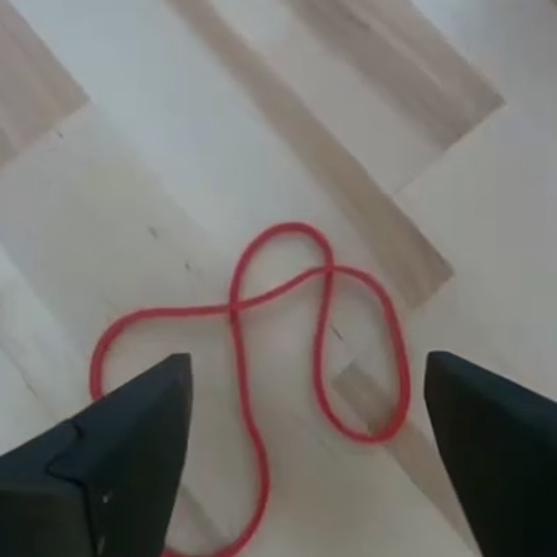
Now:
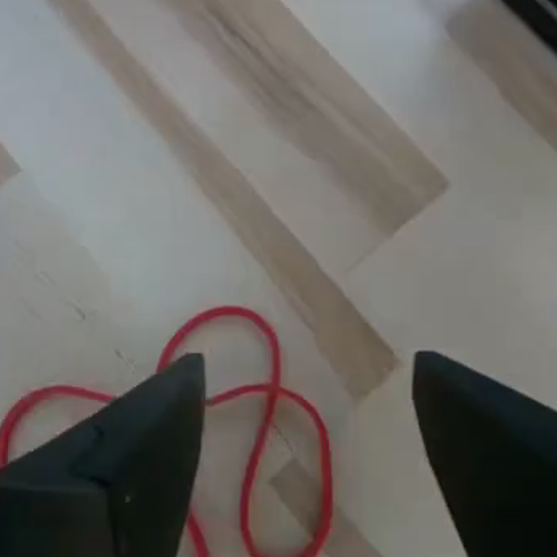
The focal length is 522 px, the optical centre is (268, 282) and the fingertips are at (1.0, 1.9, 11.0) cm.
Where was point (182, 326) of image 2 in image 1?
[247, 243]
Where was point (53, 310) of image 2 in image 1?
[129, 232]
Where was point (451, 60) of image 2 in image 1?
out of view
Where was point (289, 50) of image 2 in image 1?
out of view
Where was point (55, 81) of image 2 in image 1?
[117, 12]
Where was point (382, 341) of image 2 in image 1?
[436, 251]
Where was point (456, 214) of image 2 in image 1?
[510, 130]
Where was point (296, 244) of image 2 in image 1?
[351, 162]
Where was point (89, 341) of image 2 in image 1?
[162, 258]
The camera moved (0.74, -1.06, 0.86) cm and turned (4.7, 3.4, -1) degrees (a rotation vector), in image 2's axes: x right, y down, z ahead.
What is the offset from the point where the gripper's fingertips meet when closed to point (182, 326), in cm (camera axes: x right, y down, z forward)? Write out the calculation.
Match in image 1: (247, 243)
Lens distortion: small
Without the rotation = (247, 243) rotated by (-4.7, -3.4, 1) degrees = (216, 285)
Shift in y = 285 - 326 = -41 px
Pixels from centre = 285 - 282 = 3 px
Depth = (focal length * move down - pixels from centre * move ahead) / shift = (522 * (-1.06) - 3 * 0.86) / (-41) = (-553.32 - 2.58) / (-41) = -555.9 / (-41) = 13.6 cm
Right of the camera = (x - centre x) * depth / focal length = (182 - 268) * 13.6 / 522 = -2.2 cm
Down from the camera = (y - centre y) * depth / focal length = (326 - 282) * 13.6 / 522 = 1.1 cm
From the fingertips = (right, down, depth) - fingertips = (-2.2, 1.1, 13.6) - (1.0, 1.9, 11.0) = (-3.2, -0.8, 2.6) cm
If I closed now, would that point be between the fingertips? no
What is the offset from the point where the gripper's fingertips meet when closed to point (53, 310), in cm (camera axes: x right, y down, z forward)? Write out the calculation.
Match in image 1: (129, 232)
Lens distortion: small
Without the rotation = (129, 232) rotated by (-4.7, -3.4, 1) degrees = (97, 272)
Shift in x = 97 - 53 = 44 px
Pixels from centre = 97 - 268 = -171 px
Depth = (focal length * move right - pixels from centre * move ahead) / shift = (522 * 0.74 - (-171) * 0.86) / 44 = (386.28 - (-147.06)) / 44 = 533.34 / 44 = 12.1 cm
Right of the camera = (x - centre x) * depth / focal length = (53 - 268) * 12.1 / 522 = -5.0 cm
Down from the camera = (y - centre y) * depth / focal length = (310 - 282) * 12.1 / 522 = 0.6 cm
From the fingertips = (right, down, depth) - fingertips = (-5.0, 0.6, 12.1) - (1.0, 1.9, 11.0) = (-6.0, -1.3, 1.1) cm
If I closed now, would that point be between the fingertips? no
